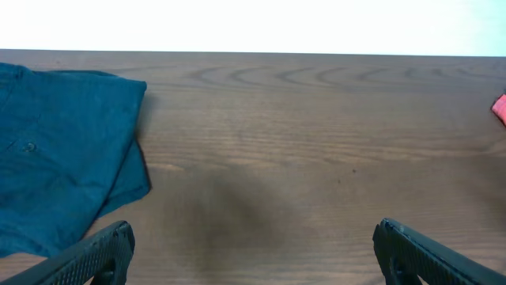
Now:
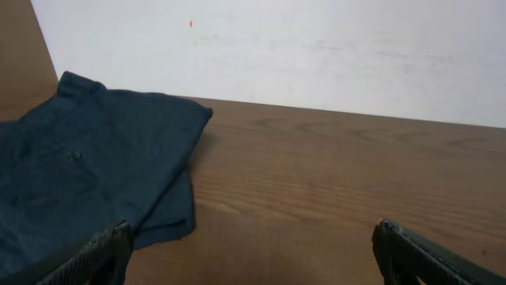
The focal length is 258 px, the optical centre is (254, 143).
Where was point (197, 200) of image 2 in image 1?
[148, 164]
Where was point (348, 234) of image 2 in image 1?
[265, 173]
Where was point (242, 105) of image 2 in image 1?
[176, 56]
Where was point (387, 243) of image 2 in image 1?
on the gripper
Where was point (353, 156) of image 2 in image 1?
[275, 102]
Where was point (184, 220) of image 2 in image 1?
[141, 186]
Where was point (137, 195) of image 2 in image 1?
[98, 175]
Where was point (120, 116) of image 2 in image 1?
[58, 102]
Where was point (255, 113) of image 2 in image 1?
[190, 65]
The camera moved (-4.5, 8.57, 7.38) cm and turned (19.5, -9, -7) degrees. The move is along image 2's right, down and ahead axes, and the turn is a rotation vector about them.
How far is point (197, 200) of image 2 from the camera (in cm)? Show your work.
In image 1: (148, 164)
Lens distortion: small
Corrected for the turn = (148, 164) rotated by (-19.5, 9, 7) degrees = (179, 243)
Parallax in y = 243 - 200 = 43 px
Pixels from centre = 243 - 143 = 100 px
Depth = (focal length * move down - pixels from centre * move ahead) / parallax = (258 * 8.57 - 100 * 7.38) / 43 = (2211.06 - 738) / 43 = 1473.06 / 43 = 34.3 cm
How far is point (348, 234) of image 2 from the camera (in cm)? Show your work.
In image 1: (265, 173)
Lens distortion: small
Corrected for the turn = (265, 173) rotated by (-19.5, 9, 7) degrees = (300, 275)
Parallax in x = 300 - 348 = -48 px
Pixels from centre = 300 - 254 = 46 px
Depth = (focal length * move right - pixels from centre * move ahead) / parallax = (258 * (-4.5) - 46 * 7.38) / (-48) = (-1161 - 339.48) / (-48) = -1500.48 / (-48) = 31.3 cm
